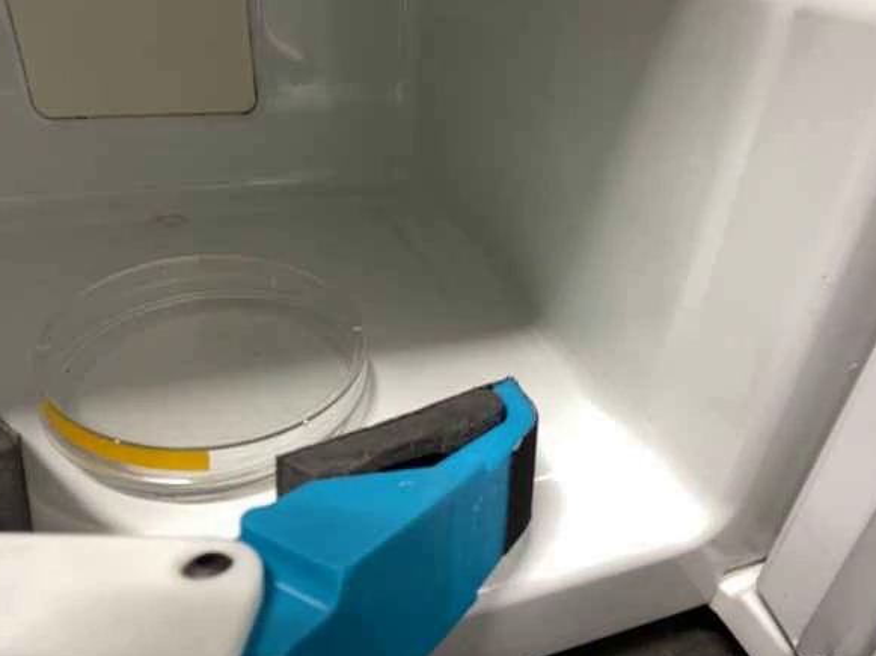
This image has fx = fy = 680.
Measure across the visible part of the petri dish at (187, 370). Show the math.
Actual span ≈ 9.5 cm
Opposite edges: (42, 395), (365, 354)
Apparent span = √((365 − 42)² + (395 − 354)²) = 326 px
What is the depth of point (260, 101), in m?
0.315
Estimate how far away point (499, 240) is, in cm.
27.5
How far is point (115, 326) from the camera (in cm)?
23.9
